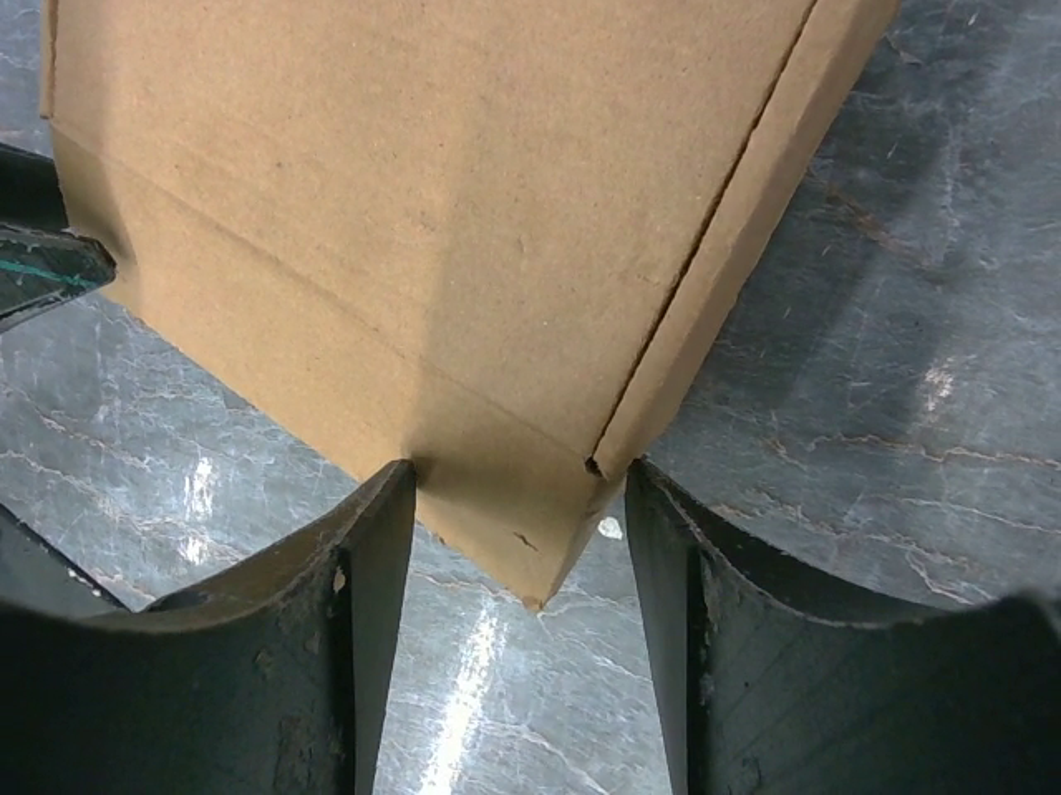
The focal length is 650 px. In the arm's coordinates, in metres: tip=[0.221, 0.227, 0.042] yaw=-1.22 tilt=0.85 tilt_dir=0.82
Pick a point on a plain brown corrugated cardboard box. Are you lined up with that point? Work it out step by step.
Plain brown corrugated cardboard box: at (455, 232)
Spot straight below the gripper: (517, 477)
Gap right in the image: about -0.005 m
Gap up in the image: about 0.054 m
Image right, in the arm's axes = (cos(yaw), sin(yaw)) = (cos(-1.22), sin(-1.22)) = (0.344, -0.939)
Image up, in the arm's axes = (-sin(yaw), cos(yaw)) = (0.939, 0.344)
Move = gap right * image right + gap up * image up = -0.005 * (0.344, -0.939) + 0.054 * (0.939, 0.344) = (0.049, 0.023) m
Target = tip + move = (0.221, 0.227) + (0.049, 0.023) = (0.270, 0.250) m
Length of the move = sqrt(0.049^2 + 0.023^2) = 0.054 m
Lined up (within 0.02 m)? 0.054 >= 0.02, so no
